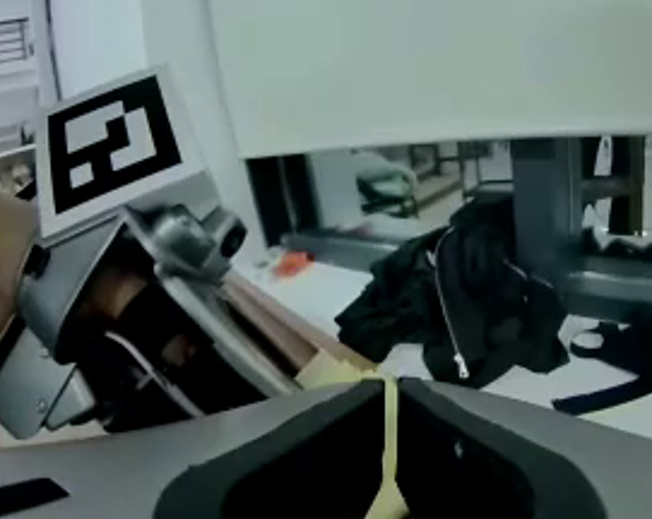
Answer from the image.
What's the depth of point (x=297, y=320) in this frame, in centimeters? Answer in JSON.
Answer:
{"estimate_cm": 28.5}
Find the distance between point (x=299, y=376) and the camera. Answer in centimeters. Answer in JSON.
Answer:
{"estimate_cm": 15.9}
Point (x=605, y=409) farther than point (x=70, y=109) by, in centimeters? Answer in JSON.
Answer:
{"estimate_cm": 28.1}
